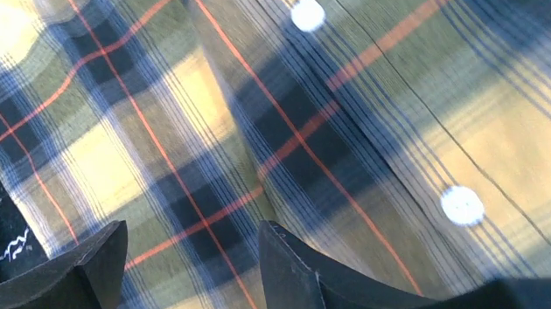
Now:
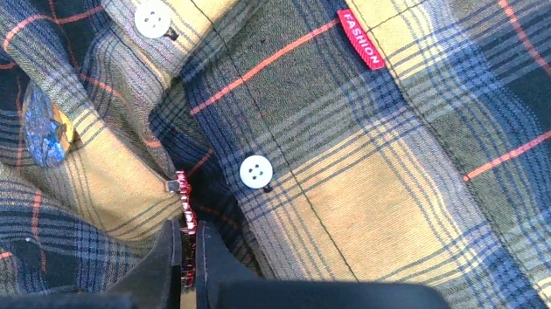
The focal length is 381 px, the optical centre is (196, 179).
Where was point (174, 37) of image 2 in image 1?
out of view
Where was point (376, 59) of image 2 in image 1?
out of view
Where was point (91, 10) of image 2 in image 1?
out of view
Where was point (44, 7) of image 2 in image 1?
out of view
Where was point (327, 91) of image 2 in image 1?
out of view
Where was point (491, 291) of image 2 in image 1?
out of view
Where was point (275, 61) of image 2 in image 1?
out of view
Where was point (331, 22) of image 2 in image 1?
out of view
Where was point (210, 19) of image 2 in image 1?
out of view
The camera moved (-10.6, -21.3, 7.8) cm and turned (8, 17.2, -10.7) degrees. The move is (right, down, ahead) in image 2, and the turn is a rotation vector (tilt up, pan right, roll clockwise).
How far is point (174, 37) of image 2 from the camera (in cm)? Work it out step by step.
Same point in image 1: out of view, so can't triangulate
Depth ≈ 13.2 cm
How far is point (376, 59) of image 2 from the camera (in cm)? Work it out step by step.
Same point in image 1: out of view, so can't triangulate
Depth ≈ 13.0 cm
